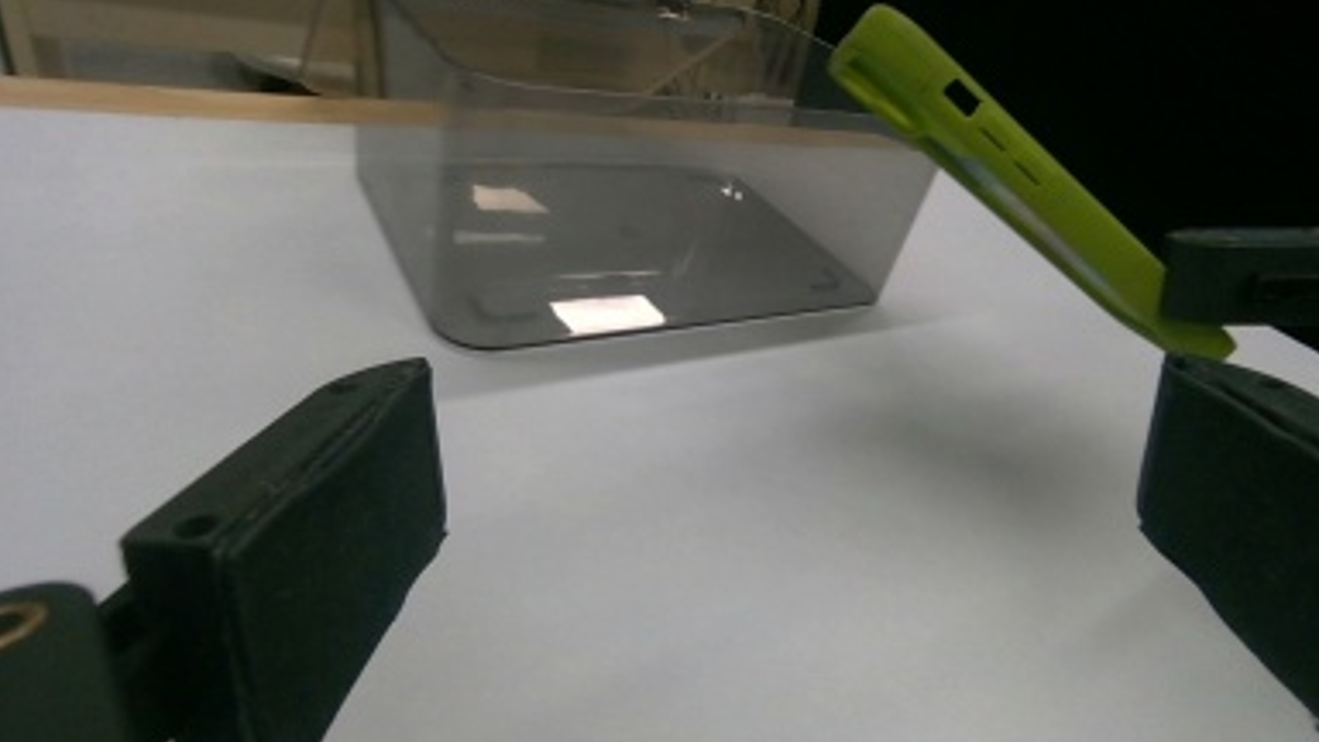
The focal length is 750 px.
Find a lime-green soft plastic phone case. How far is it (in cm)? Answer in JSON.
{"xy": [894, 70], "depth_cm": 20.7}
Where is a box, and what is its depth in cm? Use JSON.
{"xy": [633, 176], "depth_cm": 25.3}
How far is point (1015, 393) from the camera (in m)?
0.34
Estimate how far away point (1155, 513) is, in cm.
8.6
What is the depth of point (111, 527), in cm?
17.6
